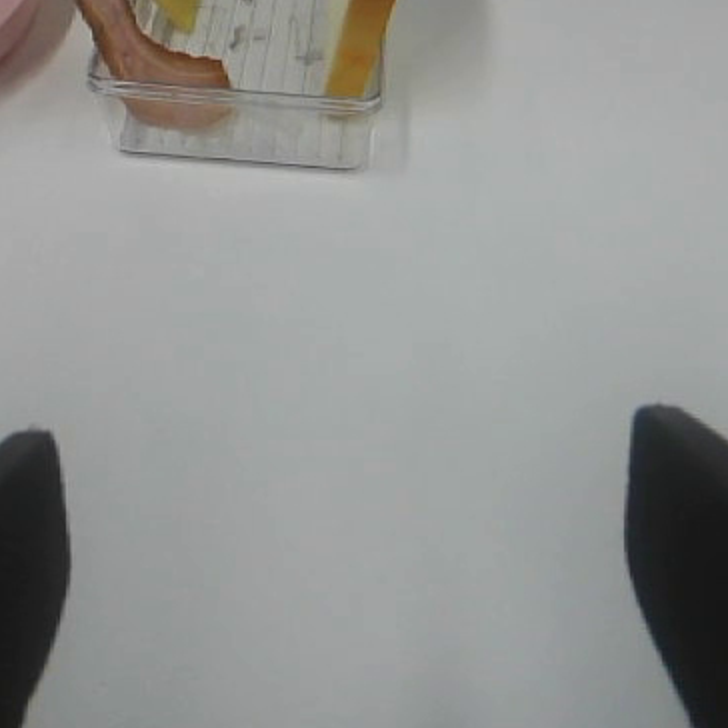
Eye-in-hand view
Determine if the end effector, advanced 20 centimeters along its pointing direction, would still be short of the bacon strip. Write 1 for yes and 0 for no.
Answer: 1
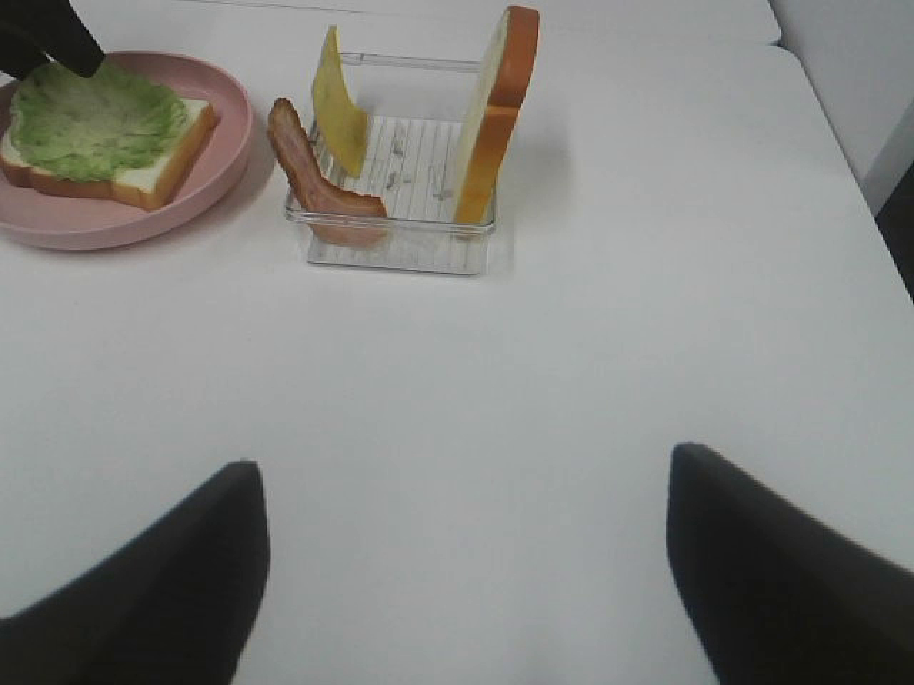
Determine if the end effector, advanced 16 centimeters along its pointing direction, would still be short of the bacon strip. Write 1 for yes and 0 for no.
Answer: 1
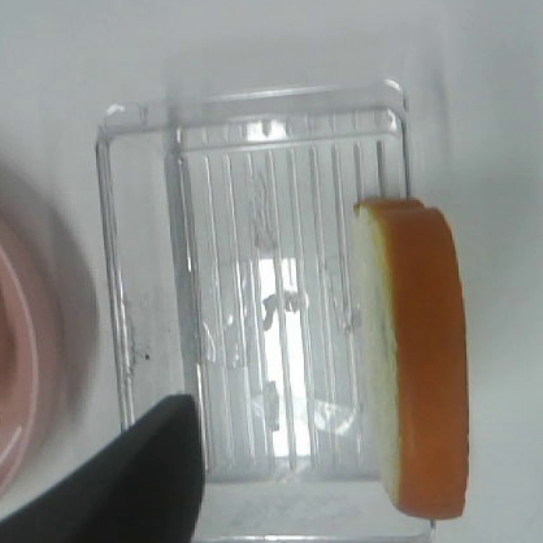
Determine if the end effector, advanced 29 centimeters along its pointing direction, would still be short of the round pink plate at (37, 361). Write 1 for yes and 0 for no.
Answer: 0
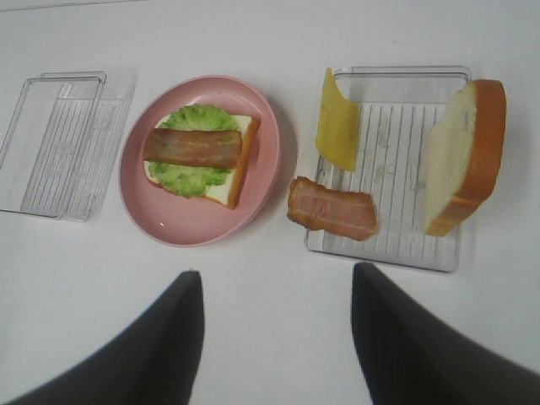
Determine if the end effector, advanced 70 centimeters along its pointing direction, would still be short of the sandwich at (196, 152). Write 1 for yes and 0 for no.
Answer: 0
